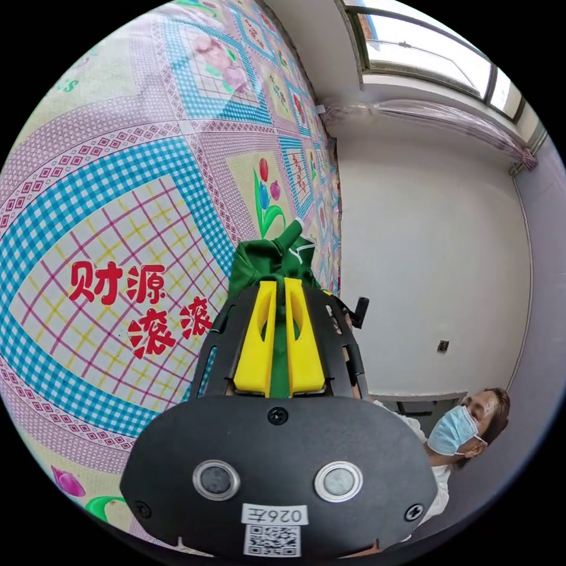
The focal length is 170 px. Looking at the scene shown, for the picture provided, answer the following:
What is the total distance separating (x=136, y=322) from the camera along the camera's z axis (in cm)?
10.6

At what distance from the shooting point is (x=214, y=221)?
0.189 meters

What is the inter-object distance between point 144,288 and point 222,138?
216 millimetres

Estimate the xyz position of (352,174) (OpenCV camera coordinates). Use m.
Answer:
(0.651, -1.011, 1.337)

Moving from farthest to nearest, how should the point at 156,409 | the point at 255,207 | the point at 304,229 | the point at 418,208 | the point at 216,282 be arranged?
the point at 418,208
the point at 304,229
the point at 255,207
the point at 216,282
the point at 156,409

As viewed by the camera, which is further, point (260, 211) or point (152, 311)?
point (260, 211)

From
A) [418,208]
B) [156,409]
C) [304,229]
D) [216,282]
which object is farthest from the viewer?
[418,208]

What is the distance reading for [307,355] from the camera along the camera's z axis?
73 millimetres

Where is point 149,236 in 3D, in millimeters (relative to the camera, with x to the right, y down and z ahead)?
(-113, -39, 116)

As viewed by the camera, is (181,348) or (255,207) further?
(255,207)

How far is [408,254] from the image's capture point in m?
1.183

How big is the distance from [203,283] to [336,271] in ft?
4.181

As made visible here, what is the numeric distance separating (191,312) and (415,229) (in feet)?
5.310

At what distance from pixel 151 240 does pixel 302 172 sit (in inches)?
21.64

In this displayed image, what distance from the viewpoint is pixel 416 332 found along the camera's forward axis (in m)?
1.166

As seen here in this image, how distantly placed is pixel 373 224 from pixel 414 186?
0.541m

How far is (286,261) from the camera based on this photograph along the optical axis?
0.377 m

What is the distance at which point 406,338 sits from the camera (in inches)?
47.33

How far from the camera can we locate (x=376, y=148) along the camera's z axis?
1195 millimetres

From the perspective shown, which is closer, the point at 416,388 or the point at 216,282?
the point at 216,282

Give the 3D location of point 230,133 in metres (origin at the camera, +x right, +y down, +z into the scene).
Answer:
(-0.077, -0.220, 0.189)

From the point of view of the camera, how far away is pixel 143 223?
0.356ft

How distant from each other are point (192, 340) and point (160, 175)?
0.167m
